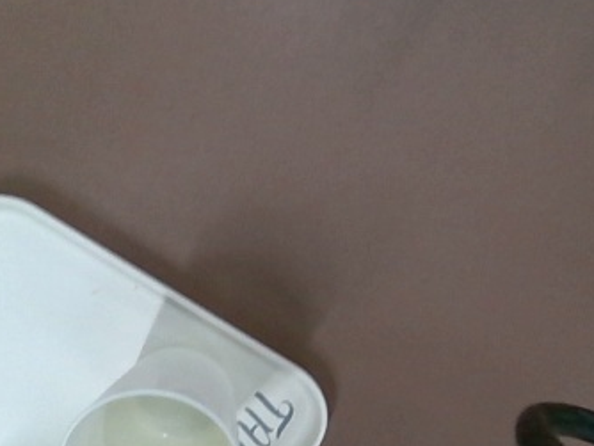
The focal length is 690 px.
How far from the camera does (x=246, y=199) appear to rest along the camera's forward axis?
0.356 m

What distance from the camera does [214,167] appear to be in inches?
13.90

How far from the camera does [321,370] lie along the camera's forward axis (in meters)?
0.372

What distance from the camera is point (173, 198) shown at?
0.356 meters

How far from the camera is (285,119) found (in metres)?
0.349

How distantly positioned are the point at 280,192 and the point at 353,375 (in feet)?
0.354

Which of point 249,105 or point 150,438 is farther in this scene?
point 150,438

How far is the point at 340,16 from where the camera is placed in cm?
34.0

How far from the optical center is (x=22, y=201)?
0.345 metres

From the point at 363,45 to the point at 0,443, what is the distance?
11.20 inches

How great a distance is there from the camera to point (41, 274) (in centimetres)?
35.9

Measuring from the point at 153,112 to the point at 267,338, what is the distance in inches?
5.11

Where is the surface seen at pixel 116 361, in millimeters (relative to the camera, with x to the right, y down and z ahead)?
(-95, 74, 368)

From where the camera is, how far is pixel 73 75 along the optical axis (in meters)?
0.345

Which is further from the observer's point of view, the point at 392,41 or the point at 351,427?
the point at 351,427

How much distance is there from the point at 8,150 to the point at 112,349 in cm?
11.3

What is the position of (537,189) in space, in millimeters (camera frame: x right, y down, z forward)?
(127, -18, 355)

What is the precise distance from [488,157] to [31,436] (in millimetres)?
286

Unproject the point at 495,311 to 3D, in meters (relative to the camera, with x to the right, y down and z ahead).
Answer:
(0.108, 0.048, 0.366)

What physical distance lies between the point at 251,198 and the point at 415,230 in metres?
0.086

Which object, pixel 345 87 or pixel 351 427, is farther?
pixel 351 427
